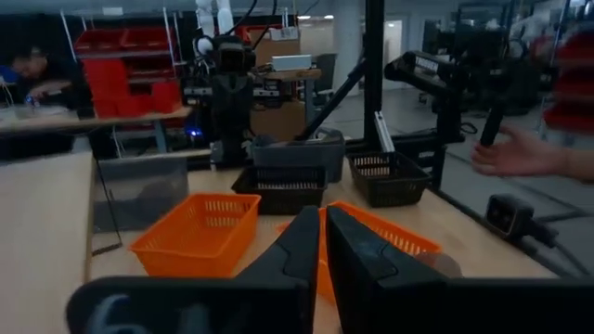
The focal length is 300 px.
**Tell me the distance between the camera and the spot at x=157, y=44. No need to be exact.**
13 ft

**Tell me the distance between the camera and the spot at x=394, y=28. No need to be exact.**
14 ft

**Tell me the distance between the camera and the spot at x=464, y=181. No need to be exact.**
9 ft

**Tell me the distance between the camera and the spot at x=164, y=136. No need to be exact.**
9 ft

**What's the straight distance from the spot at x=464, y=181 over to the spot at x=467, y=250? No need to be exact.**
9 ft

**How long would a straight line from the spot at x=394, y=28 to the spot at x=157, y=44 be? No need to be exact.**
11 ft

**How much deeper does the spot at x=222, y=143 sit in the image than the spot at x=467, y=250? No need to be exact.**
1 ft

